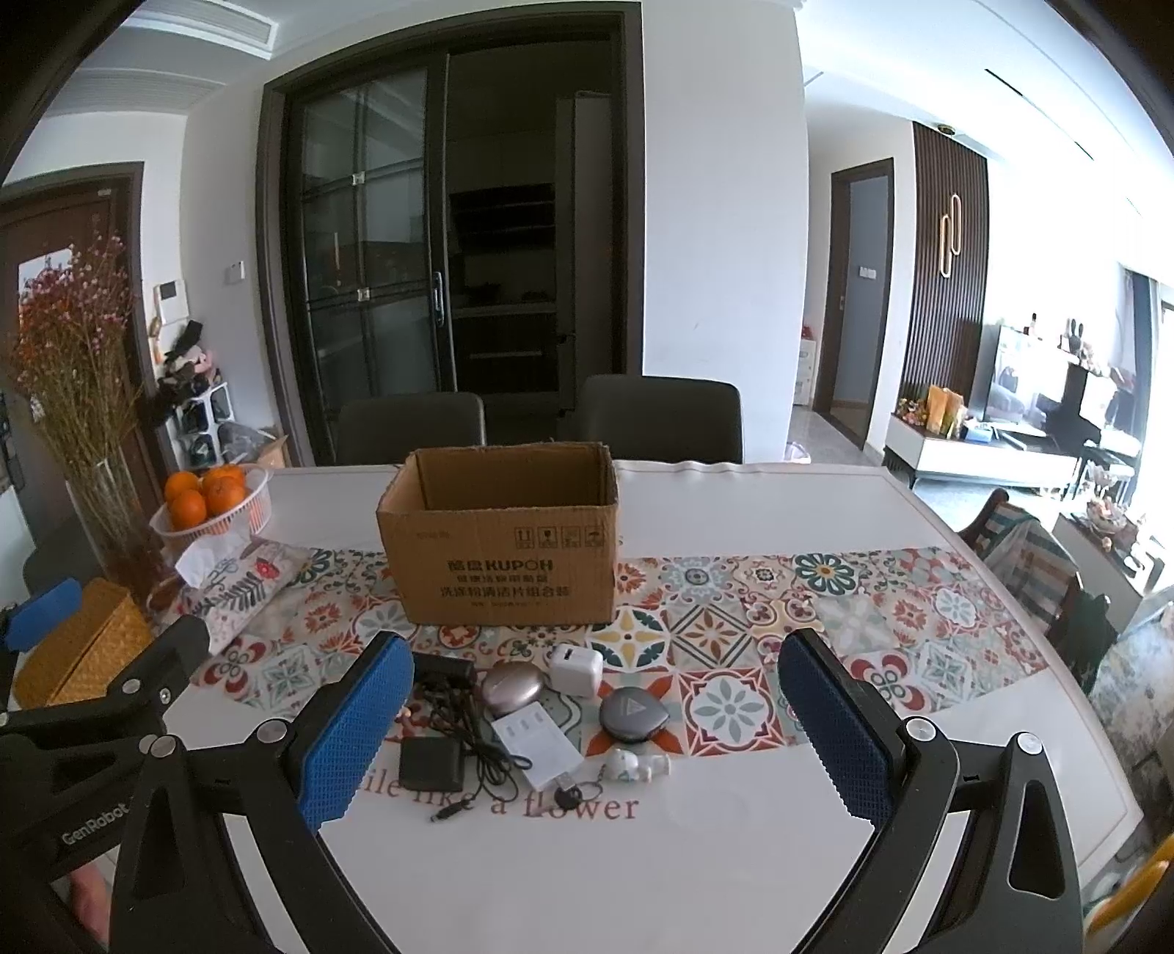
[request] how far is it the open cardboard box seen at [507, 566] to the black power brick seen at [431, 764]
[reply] Estimated: 7.9 in.
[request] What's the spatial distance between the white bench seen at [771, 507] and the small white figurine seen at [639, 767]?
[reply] Looks like 19.7 in.
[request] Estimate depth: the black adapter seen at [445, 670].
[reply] I'd estimate 15.3 in.
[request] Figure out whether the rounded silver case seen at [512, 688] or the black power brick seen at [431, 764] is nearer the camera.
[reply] The black power brick is closer.
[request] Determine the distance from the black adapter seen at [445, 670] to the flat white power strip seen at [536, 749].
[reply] Approximately 4.7 in.
